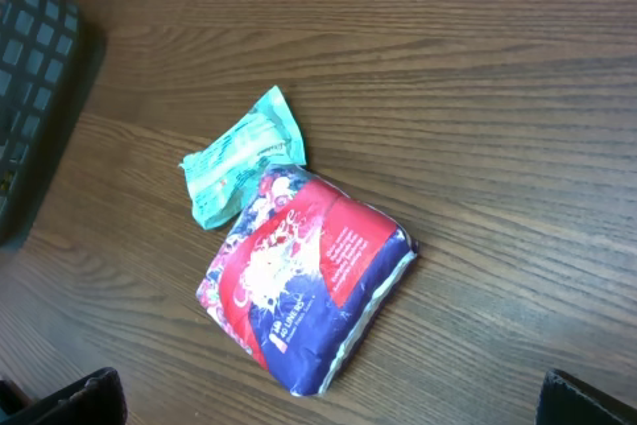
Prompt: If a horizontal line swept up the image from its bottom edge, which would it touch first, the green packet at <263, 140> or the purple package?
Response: the purple package

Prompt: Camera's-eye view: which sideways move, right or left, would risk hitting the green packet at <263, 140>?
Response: left

